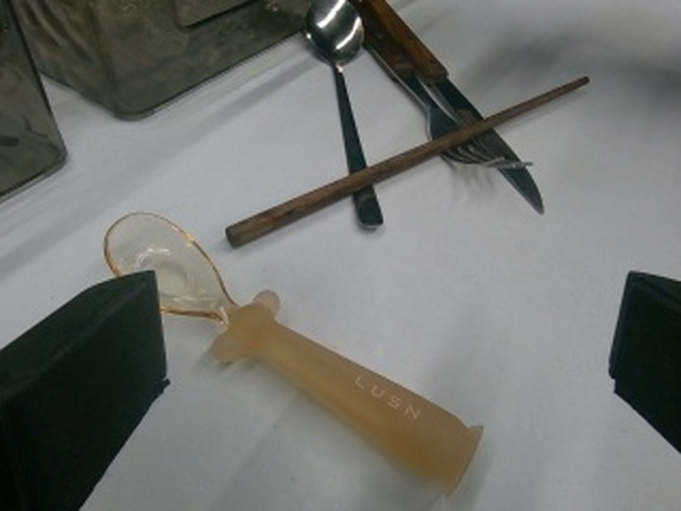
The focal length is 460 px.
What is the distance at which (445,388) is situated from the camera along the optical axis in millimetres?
147

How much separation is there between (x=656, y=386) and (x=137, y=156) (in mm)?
197

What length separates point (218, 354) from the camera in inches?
5.45

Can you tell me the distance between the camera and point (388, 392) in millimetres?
124

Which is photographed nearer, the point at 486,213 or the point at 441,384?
the point at 441,384

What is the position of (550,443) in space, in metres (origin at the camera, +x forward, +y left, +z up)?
(0.140, -0.064, -0.058)

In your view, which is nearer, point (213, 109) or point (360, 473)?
point (360, 473)

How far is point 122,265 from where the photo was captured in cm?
16.1

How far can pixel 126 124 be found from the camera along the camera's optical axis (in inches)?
8.30

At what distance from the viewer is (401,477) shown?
12.8 centimetres

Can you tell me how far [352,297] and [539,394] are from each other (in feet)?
0.229

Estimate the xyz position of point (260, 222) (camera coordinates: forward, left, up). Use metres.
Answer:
(0.174, 0.030, 0.012)

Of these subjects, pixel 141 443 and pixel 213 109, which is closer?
pixel 141 443

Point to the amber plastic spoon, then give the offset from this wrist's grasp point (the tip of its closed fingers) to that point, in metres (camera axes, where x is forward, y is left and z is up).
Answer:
(320,373), offset (0.018, 0.017, -0.027)

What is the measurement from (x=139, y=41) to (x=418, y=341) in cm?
16.7

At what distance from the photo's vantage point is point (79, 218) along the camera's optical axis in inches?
6.79

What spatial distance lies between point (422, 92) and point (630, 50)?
21.2cm

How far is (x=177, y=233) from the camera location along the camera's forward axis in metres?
0.173
